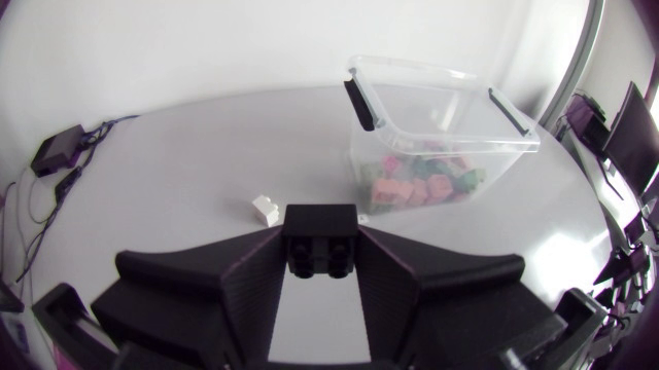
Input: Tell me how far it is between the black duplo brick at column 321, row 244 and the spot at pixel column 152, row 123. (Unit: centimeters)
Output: 56.8 cm
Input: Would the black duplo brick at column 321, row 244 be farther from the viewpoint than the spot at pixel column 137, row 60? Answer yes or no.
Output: no
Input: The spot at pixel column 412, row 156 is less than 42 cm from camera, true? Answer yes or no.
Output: yes
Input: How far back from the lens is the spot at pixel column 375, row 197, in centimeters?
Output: 30.6 cm
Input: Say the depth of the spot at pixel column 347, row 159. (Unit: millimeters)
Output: 418 mm
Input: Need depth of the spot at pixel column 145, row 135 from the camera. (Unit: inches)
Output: 17.0 in
